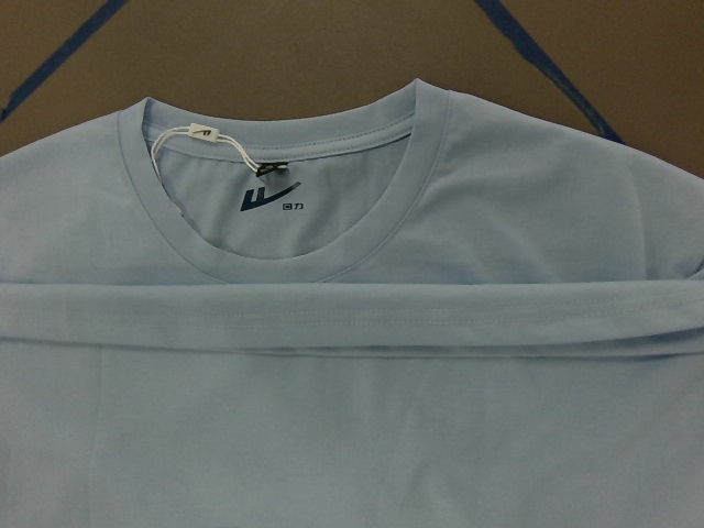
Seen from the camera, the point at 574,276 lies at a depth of 26 cm.
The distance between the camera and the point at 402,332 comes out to 28 cm.
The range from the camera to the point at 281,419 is 29 cm.
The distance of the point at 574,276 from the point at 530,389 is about 6 cm.
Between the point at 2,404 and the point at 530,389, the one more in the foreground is the point at 530,389.
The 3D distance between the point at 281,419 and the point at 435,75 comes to 21 cm.
